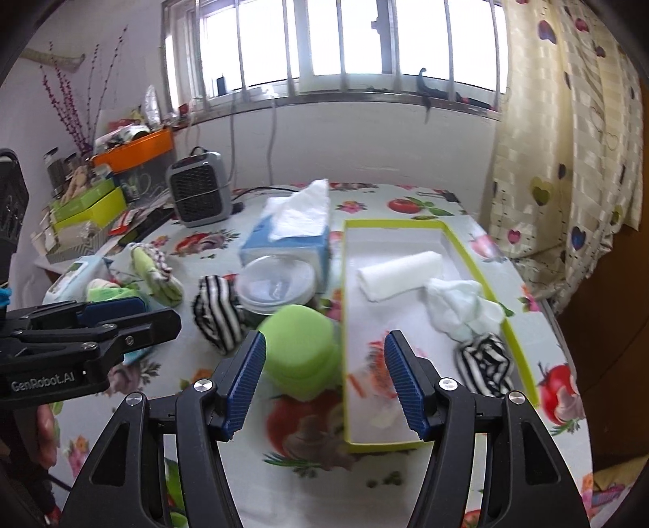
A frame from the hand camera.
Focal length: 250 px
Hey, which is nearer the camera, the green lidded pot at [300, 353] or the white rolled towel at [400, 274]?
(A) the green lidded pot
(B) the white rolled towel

A

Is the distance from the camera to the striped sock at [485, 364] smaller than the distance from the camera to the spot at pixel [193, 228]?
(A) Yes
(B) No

A

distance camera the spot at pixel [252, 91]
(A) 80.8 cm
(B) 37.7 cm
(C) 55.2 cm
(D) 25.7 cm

C

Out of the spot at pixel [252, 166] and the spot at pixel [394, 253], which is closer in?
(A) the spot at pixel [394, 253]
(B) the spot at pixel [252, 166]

A

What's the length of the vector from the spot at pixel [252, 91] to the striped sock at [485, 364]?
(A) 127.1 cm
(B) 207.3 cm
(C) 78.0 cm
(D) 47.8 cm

C

